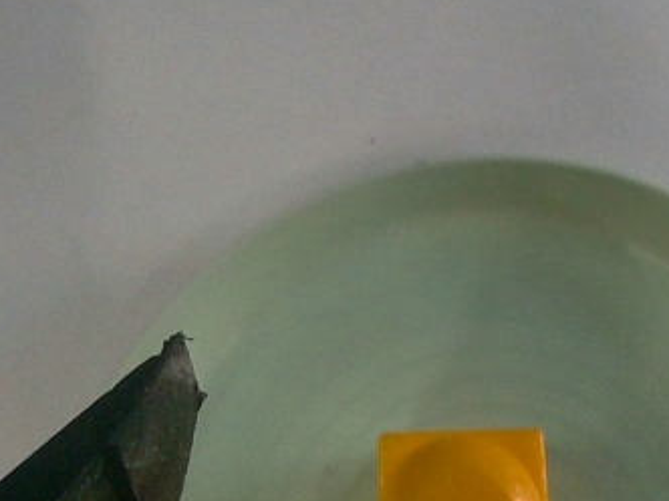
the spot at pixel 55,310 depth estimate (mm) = 220
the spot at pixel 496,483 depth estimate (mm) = 137
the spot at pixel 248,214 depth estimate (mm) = 218
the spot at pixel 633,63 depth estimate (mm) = 211
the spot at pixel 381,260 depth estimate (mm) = 201
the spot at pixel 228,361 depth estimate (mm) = 201
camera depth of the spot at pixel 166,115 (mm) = 233
